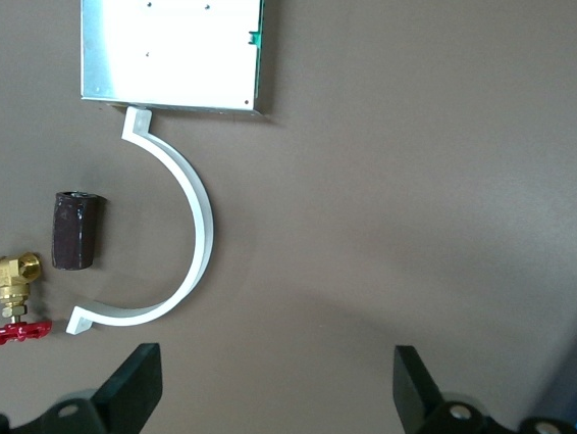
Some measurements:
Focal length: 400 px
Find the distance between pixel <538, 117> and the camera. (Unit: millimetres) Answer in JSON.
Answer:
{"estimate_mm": 287}
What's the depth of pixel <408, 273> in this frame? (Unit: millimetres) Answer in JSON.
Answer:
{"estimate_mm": 317}
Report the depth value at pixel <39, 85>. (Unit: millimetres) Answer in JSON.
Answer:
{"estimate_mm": 335}
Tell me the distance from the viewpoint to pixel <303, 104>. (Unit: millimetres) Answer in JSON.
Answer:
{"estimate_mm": 309}
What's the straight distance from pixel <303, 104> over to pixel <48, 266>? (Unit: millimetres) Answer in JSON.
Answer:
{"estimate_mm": 266}
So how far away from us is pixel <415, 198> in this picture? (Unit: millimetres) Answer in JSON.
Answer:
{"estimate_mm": 308}
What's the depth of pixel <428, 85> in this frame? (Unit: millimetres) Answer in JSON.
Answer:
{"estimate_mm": 295}
